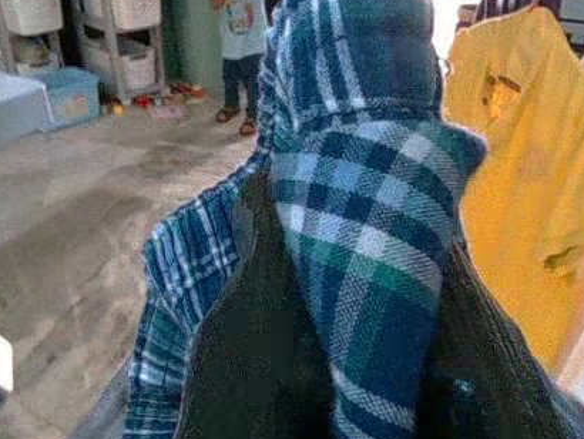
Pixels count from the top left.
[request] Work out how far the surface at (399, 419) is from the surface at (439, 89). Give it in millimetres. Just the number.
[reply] 40
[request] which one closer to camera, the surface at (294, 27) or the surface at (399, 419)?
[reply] surface at (399, 419)
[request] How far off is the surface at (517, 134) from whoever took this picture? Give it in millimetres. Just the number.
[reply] 781
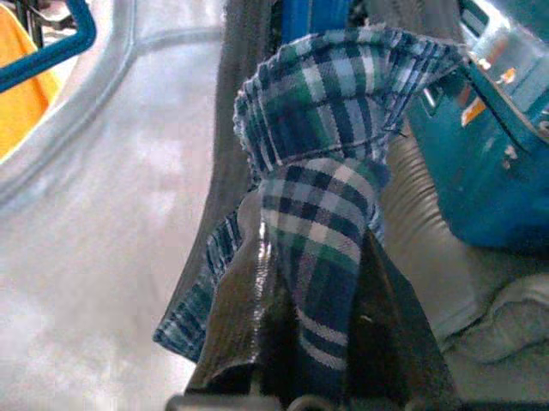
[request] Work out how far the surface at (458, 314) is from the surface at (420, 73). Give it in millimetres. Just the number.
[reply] 522
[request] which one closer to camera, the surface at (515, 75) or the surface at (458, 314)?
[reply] surface at (515, 75)
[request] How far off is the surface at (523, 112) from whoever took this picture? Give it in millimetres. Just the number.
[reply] 395
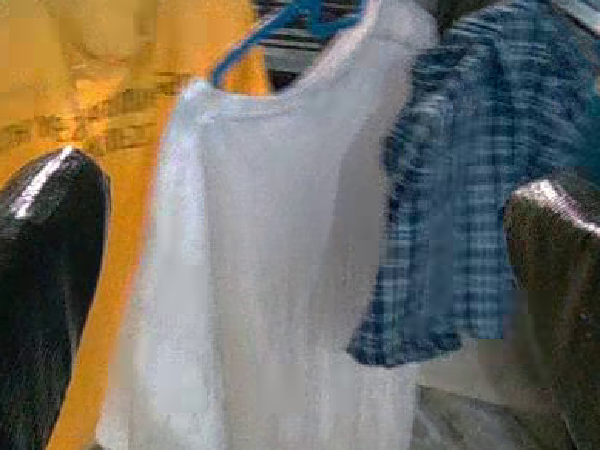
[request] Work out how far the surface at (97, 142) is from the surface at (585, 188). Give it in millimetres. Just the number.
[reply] 522
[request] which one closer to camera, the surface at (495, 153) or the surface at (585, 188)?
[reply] surface at (585, 188)
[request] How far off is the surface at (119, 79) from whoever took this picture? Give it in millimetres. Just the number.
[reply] 545
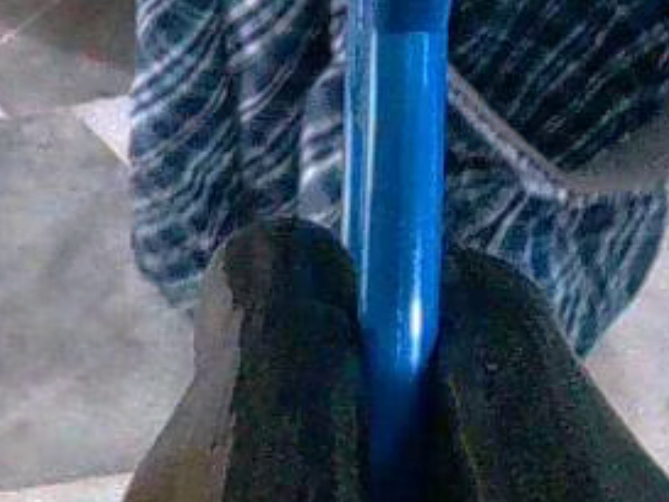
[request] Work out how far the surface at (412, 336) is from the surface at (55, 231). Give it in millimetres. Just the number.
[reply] 967
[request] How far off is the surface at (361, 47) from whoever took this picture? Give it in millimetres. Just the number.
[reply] 80
